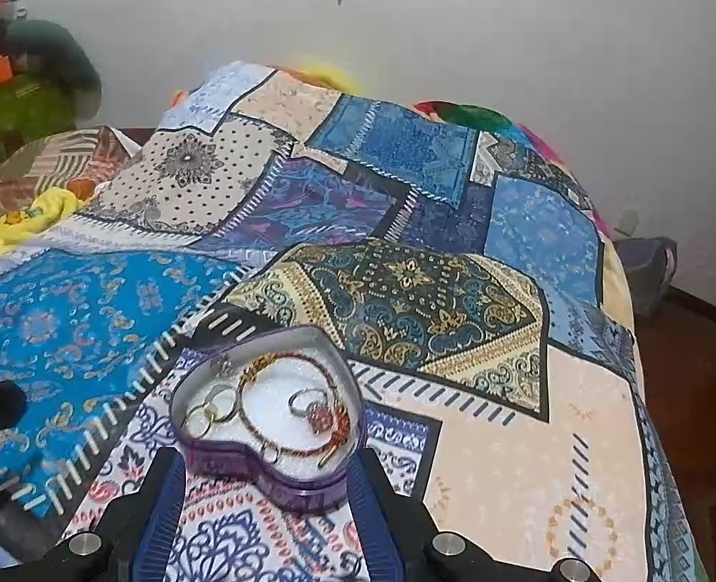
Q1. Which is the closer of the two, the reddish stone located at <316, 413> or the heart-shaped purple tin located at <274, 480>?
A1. the heart-shaped purple tin

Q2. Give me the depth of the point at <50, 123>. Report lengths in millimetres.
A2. 1332 millimetres

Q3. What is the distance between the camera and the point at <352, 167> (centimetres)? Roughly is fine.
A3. 65 centimetres

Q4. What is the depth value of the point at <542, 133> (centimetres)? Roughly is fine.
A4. 139 centimetres

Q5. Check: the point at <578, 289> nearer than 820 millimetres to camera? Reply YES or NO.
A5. YES

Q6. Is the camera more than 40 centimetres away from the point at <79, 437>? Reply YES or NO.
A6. NO

